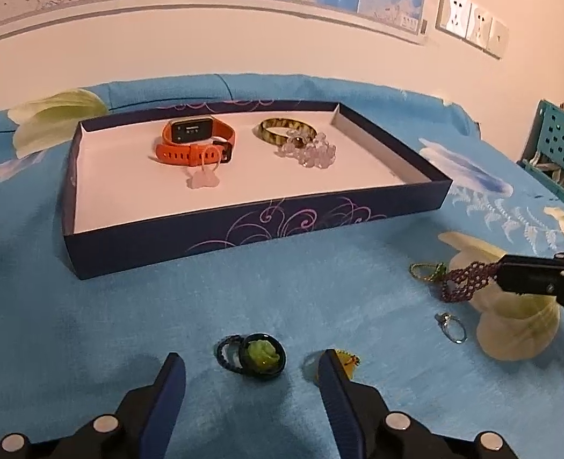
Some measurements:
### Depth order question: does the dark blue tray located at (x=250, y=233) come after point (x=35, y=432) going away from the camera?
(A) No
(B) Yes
B

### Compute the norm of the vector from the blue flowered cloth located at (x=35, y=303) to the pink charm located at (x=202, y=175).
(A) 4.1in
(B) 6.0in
B

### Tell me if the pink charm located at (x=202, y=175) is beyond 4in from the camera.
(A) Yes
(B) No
A

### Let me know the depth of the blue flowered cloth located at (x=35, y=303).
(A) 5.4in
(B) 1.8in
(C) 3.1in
A

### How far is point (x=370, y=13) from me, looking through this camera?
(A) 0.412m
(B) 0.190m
A

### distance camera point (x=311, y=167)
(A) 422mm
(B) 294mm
B

